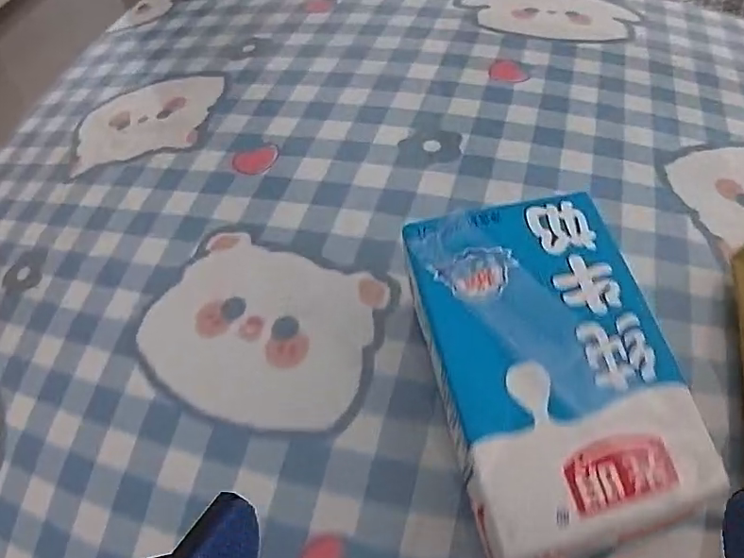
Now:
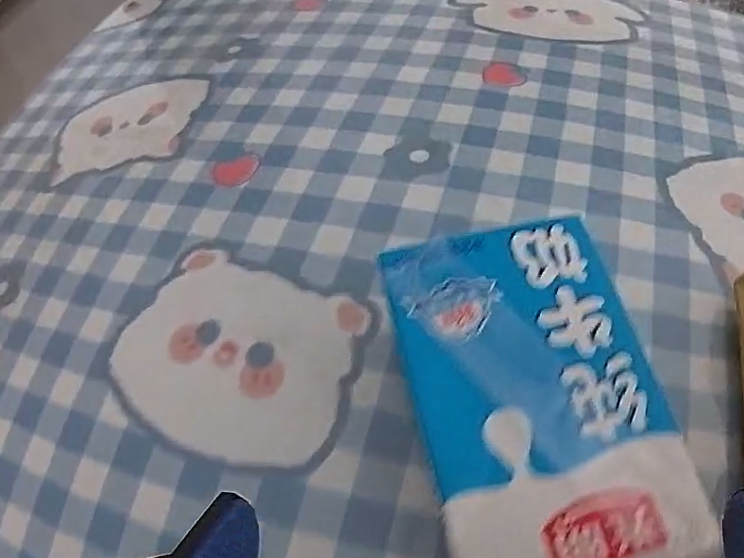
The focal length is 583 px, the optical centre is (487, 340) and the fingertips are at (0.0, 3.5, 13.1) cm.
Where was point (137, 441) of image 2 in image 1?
[164, 411]
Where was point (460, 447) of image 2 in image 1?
[484, 396]
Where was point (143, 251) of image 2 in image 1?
[167, 235]
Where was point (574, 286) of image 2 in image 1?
[584, 254]
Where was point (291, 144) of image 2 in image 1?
[308, 136]
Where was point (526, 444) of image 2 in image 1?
[545, 394]
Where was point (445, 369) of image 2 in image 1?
[468, 327]
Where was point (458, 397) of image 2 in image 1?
[481, 351]
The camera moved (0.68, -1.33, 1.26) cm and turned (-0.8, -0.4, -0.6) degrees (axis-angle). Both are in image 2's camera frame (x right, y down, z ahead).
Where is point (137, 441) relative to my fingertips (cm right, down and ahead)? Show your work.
Match in image 1: (164, 411)
Lens distortion: too large to triangulate
Estimated depth: about 17.6 cm
Right of the camera: about -12.3 cm
Down from the camera: about 3.5 cm
Offset = (right, down, depth) - fingertips = (-12.3, 3.5, 17.6) - (0.0, 3.5, 13.1) = (-12.3, 0.0, 4.5) cm
Is that point where the fingertips would close? no
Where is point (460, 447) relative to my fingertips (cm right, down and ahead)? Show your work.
Match in image 1: (484, 396)
Lens distortion: small
With the camera's turn undone = (484, 396) rotated by (0.8, 0.4, 0.6) degrees = (488, 388)
Disparity in y = 388 - 447 = -59 px
Pixels from centre = 388 - 340 = 48 px
Depth = (focal length * move down - pixels from centre * move ahead) / disparity = (583 * (-1.33) - 48 * 1.26) / (-59) = (-775.39 - 60.48) / (-59) = -835.87 / (-59) = 14.2 cm
Right of the camera = (x - centre x) * depth / focal length = (460 - 487) * 14.2 / 583 = -0.7 cm
Down from the camera = (y - centre y) * depth / focal length = (447 - 340) * 14.2 / 583 = 2.6 cm
Offset = (right, down, depth) - fingertips = (-0.7, 2.6, 14.2) - (0.0, 3.5, 13.1) = (-0.7, -0.9, 1.1) cm
Is that point where the fingertips would close? maybe
